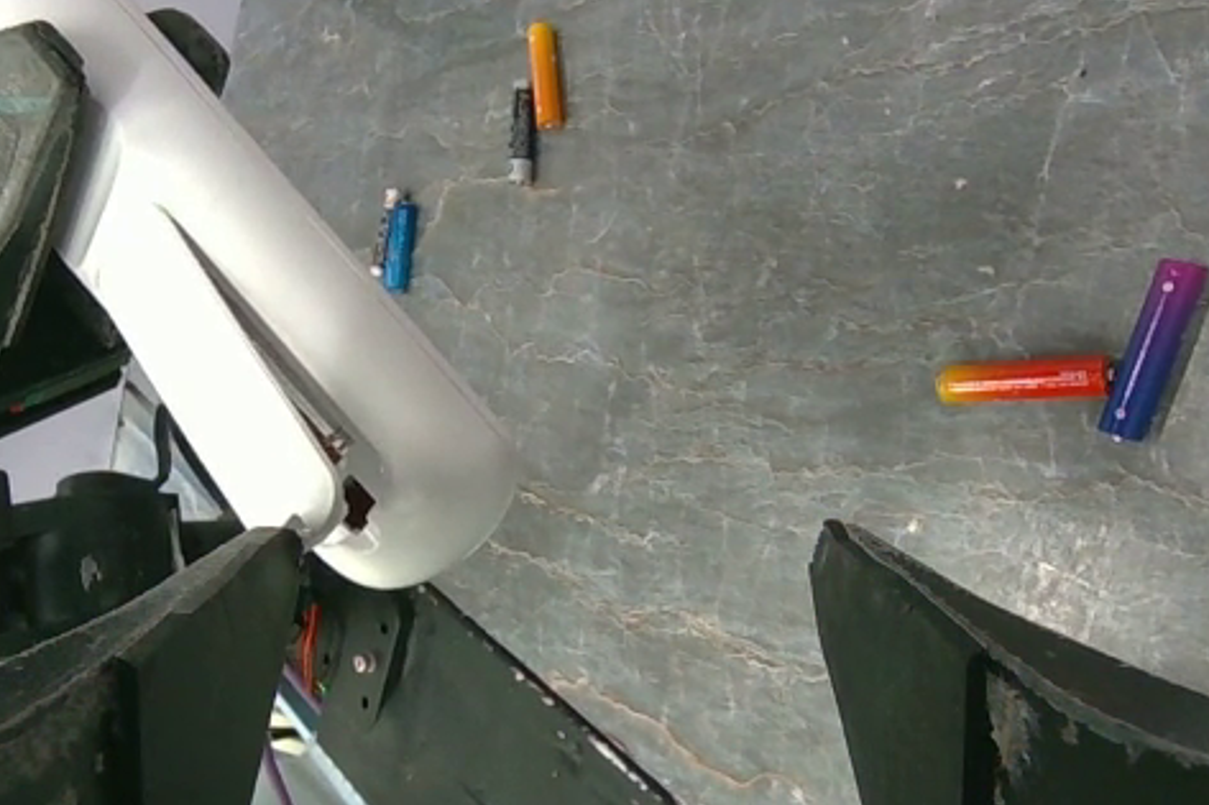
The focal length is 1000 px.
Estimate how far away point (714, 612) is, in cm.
33.4
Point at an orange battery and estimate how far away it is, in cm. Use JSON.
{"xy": [543, 39], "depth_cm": 40.0}
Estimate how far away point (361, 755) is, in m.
0.483
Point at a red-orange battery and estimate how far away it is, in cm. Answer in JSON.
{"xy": [1082, 376], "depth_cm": 24.1}
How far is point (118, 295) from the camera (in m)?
0.165
